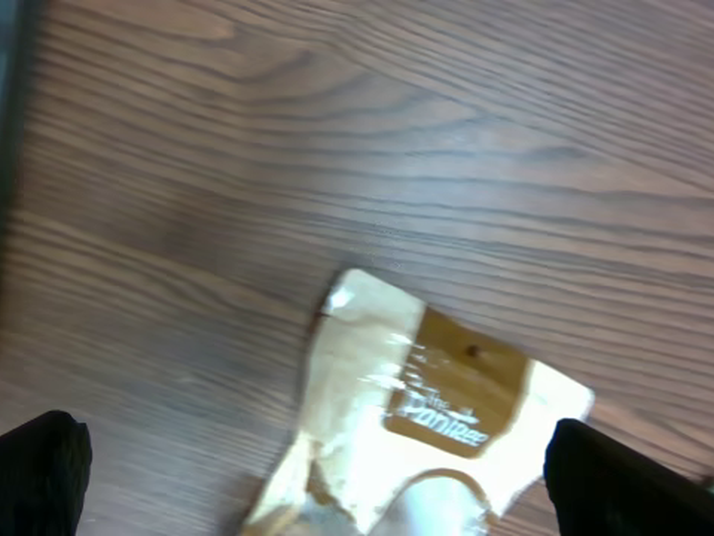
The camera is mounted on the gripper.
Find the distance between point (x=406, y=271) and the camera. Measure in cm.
25.8 cm.
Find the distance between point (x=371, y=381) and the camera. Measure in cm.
23.3 cm.
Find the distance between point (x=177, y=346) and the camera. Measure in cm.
25.2 cm.
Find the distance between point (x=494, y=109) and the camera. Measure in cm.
24.9 cm.
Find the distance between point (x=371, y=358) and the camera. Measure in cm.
23.5 cm.
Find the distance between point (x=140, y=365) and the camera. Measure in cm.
25.1 cm.
